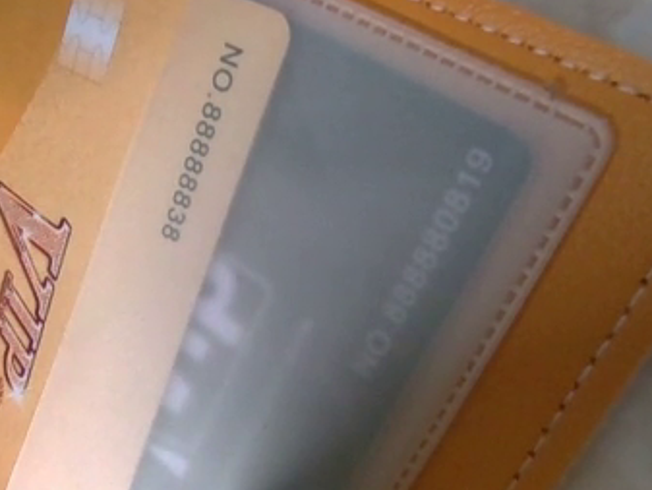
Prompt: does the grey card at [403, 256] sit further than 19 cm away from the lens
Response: No

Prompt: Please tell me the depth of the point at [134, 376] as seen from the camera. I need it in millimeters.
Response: That's 99 mm.

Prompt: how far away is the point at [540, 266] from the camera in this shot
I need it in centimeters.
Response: Close to 7.8 cm.

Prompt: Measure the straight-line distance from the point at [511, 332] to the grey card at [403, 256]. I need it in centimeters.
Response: About 1.4 cm apart.

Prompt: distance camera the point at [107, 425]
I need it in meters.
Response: I'd say 0.102 m.

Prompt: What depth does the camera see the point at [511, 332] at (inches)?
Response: Depth: 3.1 in.

